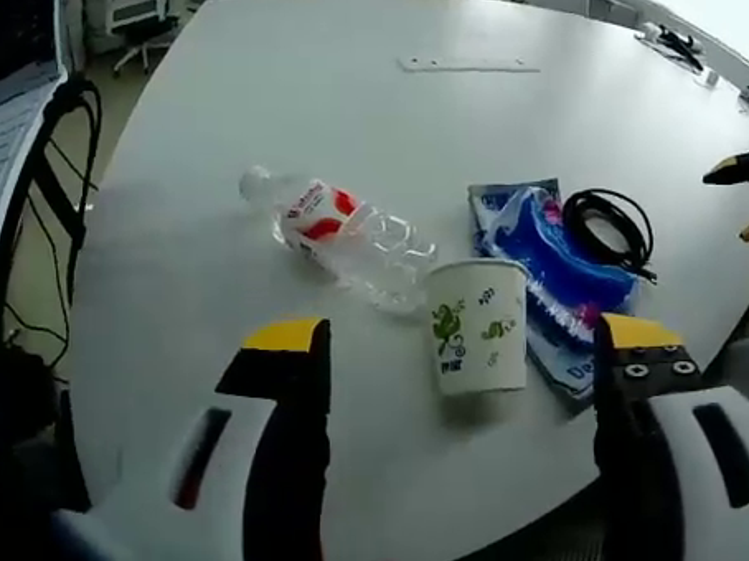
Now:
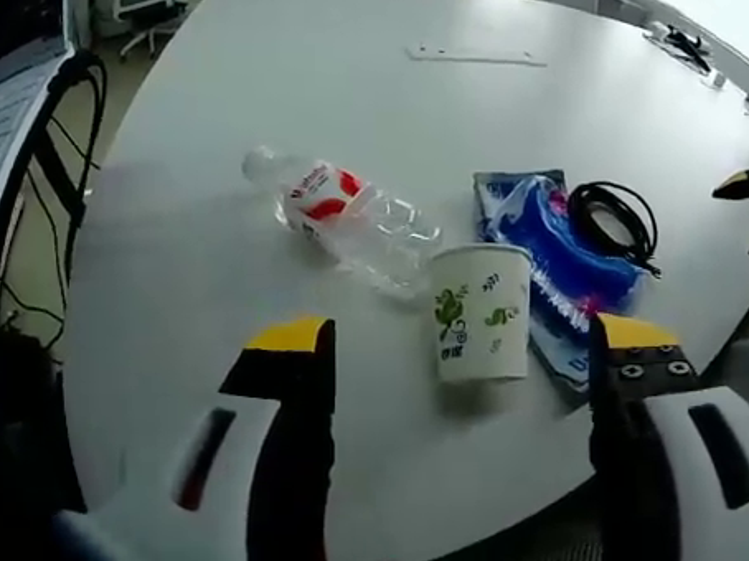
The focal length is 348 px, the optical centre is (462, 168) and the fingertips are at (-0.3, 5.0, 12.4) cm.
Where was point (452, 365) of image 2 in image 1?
[451, 378]
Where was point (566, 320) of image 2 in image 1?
[564, 329]
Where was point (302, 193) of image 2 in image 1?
[298, 213]
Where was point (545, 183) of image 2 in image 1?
[539, 194]
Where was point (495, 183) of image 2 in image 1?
[490, 196]
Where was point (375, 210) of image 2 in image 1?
[371, 227]
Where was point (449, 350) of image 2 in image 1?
[448, 364]
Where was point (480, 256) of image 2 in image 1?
[476, 270]
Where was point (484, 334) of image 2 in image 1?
[481, 347]
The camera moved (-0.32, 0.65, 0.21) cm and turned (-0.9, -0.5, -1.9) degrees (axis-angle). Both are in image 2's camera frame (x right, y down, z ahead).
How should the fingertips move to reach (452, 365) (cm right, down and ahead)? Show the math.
In image 1: (451, 378)
Lens distortion: too large to triangulate
Depth ≈ 17.3 cm
Right of the camera ≈ -0.5 cm
Down from the camera ≈ 11.0 cm
Offset = (right, down, depth) - fingertips = (-0.5, 11.0, 17.3) - (-0.3, 5.0, 12.4) = (-0.2, 6.0, 4.9) cm
Between the fingers? no
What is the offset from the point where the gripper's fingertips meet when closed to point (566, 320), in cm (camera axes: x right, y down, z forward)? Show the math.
In image 1: (564, 329)
Lens distortion: too large to triangulate
Depth ≈ 23.4 cm
Right of the camera ≈ 7.8 cm
Down from the camera ≈ 11.3 cm
Offset = (right, down, depth) - fingertips = (7.8, 11.3, 23.4) - (-0.3, 5.0, 12.4) = (8.1, 6.3, 11.0) cm
Between the fingers? no
